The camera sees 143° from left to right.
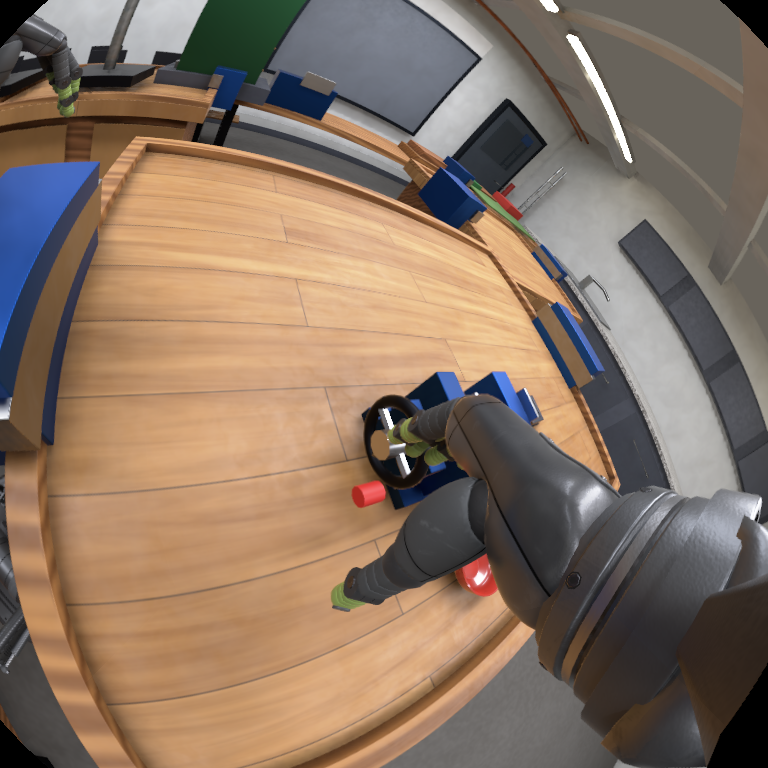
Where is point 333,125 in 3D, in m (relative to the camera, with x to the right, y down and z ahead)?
(-0.398, -2.035, 1.798)

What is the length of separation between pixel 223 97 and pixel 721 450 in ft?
21.847

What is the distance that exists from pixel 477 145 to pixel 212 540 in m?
5.698

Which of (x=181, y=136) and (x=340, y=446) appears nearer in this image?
(x=340, y=446)

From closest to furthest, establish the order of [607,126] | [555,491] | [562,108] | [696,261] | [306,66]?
[555,491] → [306,66] → [607,126] → [696,261] → [562,108]

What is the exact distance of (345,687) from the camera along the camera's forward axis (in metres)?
0.245

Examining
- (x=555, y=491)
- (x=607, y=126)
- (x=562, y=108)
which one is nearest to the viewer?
(x=555, y=491)

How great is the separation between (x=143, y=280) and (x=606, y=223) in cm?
607.1

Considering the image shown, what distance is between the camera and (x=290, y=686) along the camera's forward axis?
218 millimetres

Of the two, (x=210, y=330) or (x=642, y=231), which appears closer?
(x=210, y=330)

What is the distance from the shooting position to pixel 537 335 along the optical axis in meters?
1.248

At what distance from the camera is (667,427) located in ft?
10.883

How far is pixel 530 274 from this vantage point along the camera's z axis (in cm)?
194.5

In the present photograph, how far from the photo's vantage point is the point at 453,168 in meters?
2.486

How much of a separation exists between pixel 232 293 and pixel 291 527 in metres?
0.375

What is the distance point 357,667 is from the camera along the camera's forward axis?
269 millimetres

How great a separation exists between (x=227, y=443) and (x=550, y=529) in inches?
14.50

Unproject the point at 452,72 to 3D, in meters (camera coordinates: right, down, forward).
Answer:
(0.939, -4.270, 2.583)

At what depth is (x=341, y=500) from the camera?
39.2 cm

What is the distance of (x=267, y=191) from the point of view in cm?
66.8

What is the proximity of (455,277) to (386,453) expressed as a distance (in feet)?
2.775

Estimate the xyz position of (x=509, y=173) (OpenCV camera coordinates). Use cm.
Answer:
(236.1, -396.0, 450.5)

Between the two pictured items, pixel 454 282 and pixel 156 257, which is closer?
pixel 156 257
